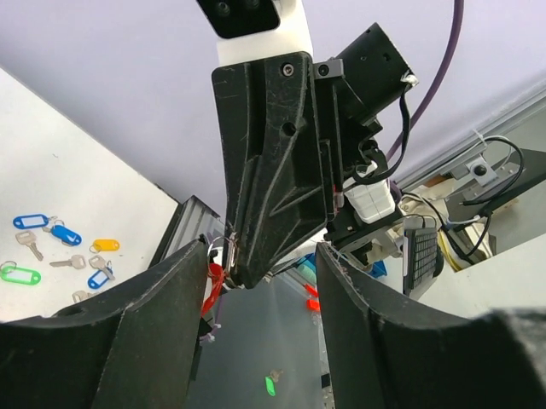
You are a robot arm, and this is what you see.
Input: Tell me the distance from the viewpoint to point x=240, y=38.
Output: 201 mm.
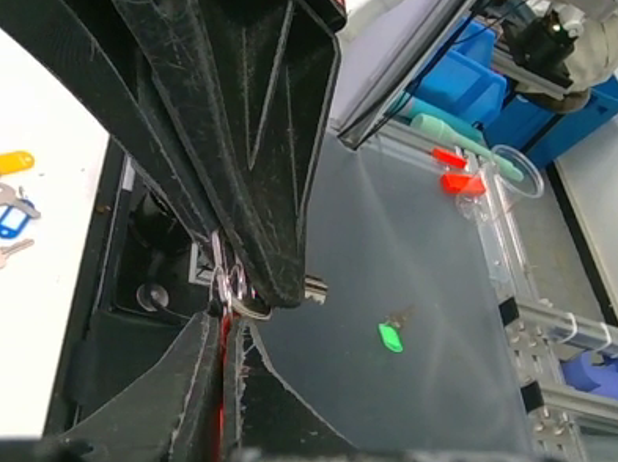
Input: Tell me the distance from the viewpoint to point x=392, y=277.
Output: 763 mm.
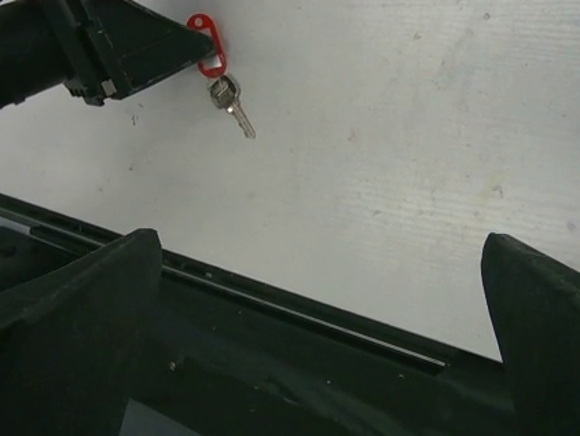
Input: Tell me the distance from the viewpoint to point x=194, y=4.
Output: 418 mm.
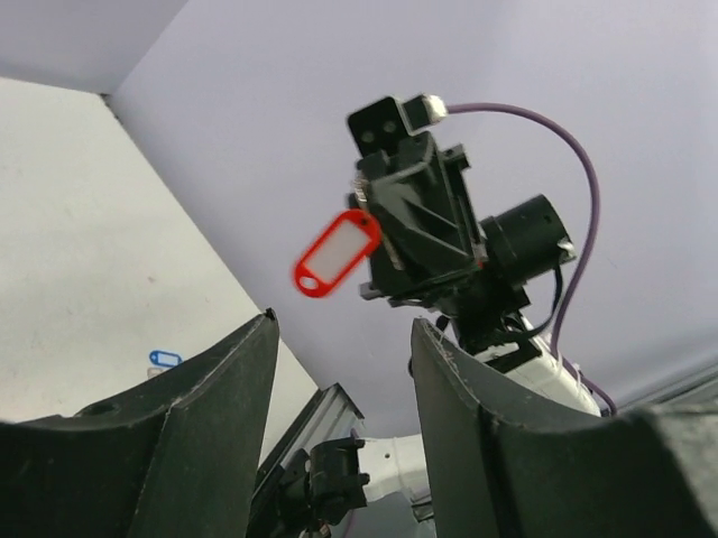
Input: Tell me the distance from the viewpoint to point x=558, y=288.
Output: 369 mm.
